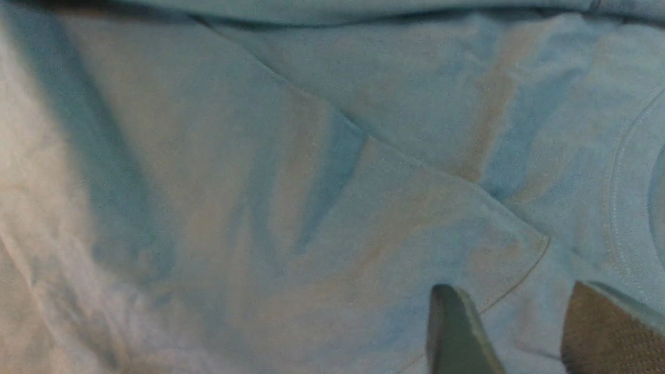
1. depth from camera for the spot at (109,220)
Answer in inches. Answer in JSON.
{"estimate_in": 10.1}
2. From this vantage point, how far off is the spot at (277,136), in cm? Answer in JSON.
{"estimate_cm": 26.8}
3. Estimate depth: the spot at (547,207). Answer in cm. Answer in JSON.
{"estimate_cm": 25.9}
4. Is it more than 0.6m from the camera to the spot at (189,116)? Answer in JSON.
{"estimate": false}
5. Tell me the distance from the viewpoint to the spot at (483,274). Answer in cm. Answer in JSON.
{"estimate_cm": 25.1}
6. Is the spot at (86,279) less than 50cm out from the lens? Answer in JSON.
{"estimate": true}
